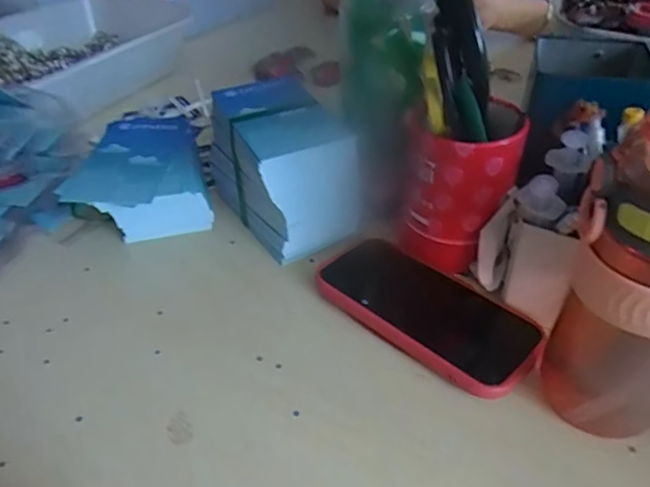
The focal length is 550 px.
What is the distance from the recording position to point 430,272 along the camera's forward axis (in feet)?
1.566

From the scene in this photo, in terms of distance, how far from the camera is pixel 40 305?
0.436m

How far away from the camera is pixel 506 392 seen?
0.366 m

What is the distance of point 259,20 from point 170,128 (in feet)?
1.854

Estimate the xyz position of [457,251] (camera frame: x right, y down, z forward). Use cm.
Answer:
(10.8, 0.7, 45.3)

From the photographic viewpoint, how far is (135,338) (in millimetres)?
416

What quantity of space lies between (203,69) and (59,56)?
10.83 inches

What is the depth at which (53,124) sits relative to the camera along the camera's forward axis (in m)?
0.525

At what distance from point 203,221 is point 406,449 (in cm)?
27.6

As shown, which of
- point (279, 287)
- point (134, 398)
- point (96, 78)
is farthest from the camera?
point (96, 78)

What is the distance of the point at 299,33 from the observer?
1152 mm

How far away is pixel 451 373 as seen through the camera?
1.233ft

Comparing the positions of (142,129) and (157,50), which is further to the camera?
(157,50)

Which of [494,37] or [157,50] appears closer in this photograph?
[157,50]

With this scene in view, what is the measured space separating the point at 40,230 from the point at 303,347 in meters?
0.284

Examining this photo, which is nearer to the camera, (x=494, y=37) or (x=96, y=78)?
(x=96, y=78)

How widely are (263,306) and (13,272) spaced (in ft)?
0.703

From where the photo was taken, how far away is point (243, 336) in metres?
0.416

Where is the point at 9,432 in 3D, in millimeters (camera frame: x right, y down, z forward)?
(-203, 122, 349)

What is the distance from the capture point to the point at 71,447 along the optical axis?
1.123 feet

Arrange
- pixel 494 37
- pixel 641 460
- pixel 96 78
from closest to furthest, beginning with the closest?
pixel 641 460 → pixel 96 78 → pixel 494 37

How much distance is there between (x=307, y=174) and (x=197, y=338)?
0.154 m

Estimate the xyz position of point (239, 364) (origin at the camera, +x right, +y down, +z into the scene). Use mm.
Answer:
(-61, 87, 393)
